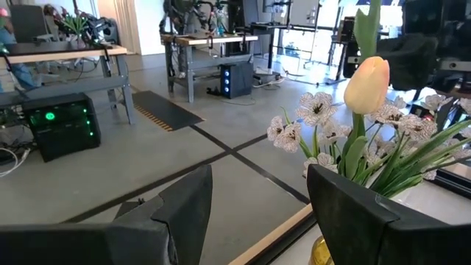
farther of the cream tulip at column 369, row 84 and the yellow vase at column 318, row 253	the yellow vase
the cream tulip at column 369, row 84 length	47 millimetres
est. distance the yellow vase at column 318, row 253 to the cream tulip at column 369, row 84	282 millimetres
